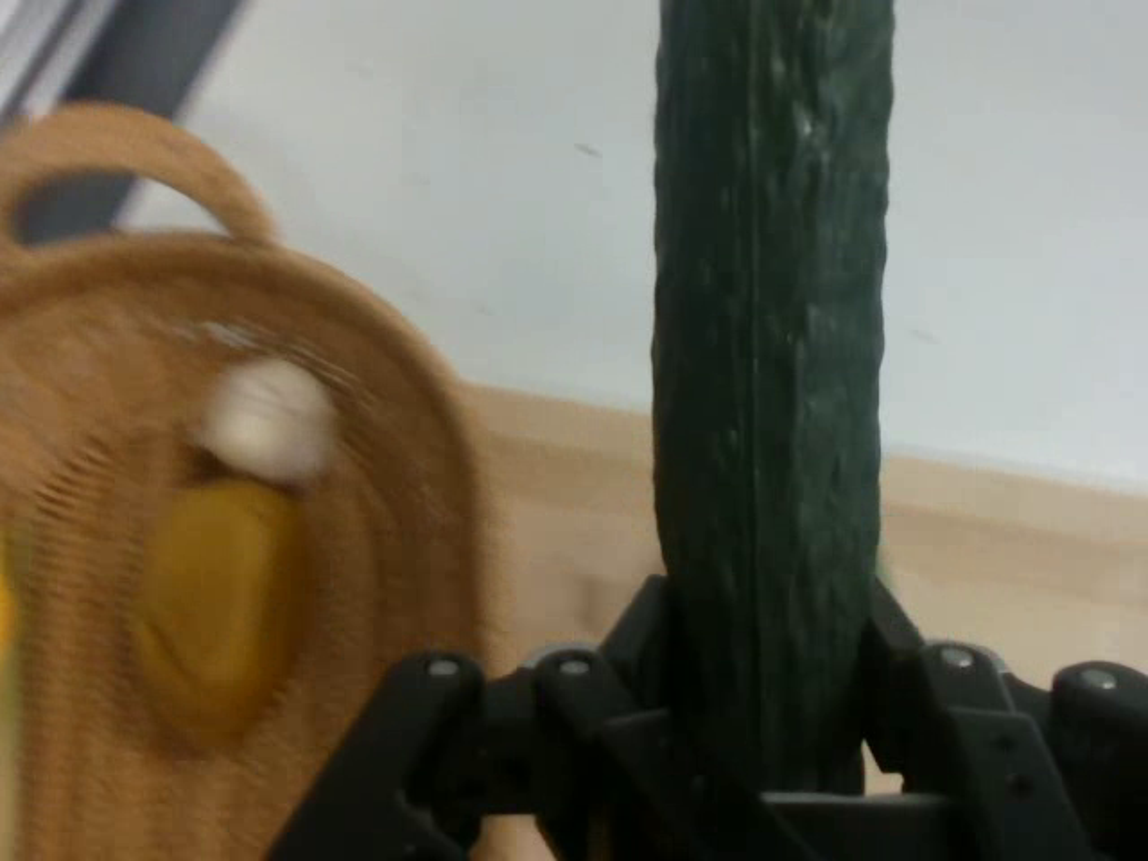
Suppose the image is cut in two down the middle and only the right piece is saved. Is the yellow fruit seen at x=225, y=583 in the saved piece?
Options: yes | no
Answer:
no
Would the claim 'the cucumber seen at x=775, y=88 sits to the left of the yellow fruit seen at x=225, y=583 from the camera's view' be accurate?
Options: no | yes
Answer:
no
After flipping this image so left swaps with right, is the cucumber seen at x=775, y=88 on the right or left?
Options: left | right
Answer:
left
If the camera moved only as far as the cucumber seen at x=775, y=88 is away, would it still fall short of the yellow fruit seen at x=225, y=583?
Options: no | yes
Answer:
yes
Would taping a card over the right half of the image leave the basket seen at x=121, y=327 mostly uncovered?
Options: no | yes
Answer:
yes
